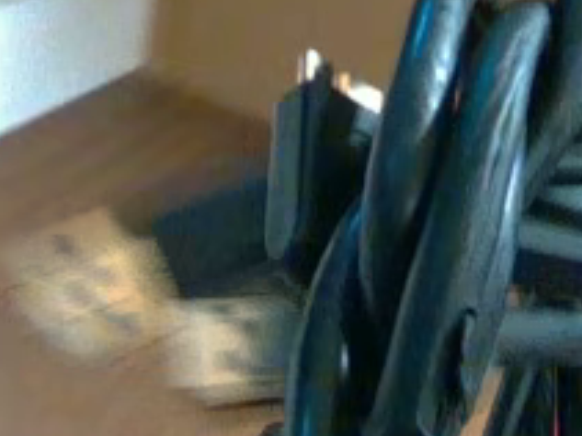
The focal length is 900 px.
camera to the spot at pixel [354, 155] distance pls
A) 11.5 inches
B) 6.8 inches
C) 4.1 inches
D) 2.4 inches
C) 4.1 inches
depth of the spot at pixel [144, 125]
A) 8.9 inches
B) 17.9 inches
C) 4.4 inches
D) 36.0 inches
D) 36.0 inches
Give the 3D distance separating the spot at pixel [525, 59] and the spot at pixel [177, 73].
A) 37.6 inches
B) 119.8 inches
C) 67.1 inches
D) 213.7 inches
A) 37.6 inches
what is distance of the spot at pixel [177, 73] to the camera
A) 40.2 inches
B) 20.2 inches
A) 40.2 inches
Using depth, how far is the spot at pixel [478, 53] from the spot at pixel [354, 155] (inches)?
0.8 inches
